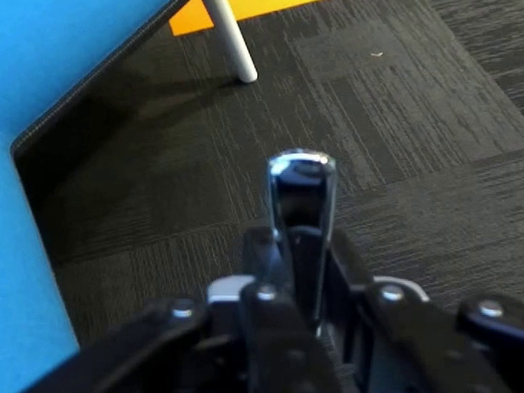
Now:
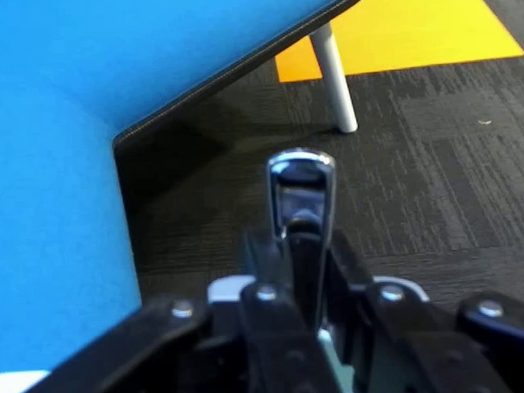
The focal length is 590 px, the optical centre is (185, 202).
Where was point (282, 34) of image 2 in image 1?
[170, 0]
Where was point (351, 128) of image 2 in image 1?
[251, 78]
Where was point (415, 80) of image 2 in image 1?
[306, 18]
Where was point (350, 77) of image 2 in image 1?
[242, 22]
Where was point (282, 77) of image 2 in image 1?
[176, 30]
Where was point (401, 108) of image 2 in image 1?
[297, 49]
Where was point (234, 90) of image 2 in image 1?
[128, 51]
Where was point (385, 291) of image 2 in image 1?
on the gripper
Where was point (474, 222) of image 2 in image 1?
[379, 158]
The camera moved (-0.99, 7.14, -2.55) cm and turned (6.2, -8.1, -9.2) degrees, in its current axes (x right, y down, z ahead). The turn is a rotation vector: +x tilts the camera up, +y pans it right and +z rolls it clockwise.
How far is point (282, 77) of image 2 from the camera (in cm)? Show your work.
Same point in image 1: (176, 30)
Lens distortion: small
Corrected for the turn = (176, 30) rotated by (-6.2, 8.1, 9.2) degrees = (281, 103)
Shift in y = 103 - 77 = 26 px
Pixels from centre = 103 - 202 = -99 px
Depth = (focal length * move down - pixels from centre * move ahead) / shift = (590 * 7.14 - (-99) * (-2.55)) / 26 = (4212.6 - 252.45) / 26 = 3960.15 / 26 = 152.3 cm
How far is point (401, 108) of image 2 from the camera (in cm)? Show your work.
Same point in image 1: (297, 49)
Lens distortion: small
Corrected for the turn = (297, 49) rotated by (-6.2, 8.1, 9.2) degrees = (402, 137)
Shift in y = 137 - 108 = 29 px
Pixels from centre = 137 - 202 = -65 px
Depth = (focal length * move down - pixels from centre * move ahead) / shift = (590 * 7.14 - (-65) * (-2.55)) / 29 = (4212.6 - 165.75) / 29 = 4046.85 / 29 = 139.5 cm
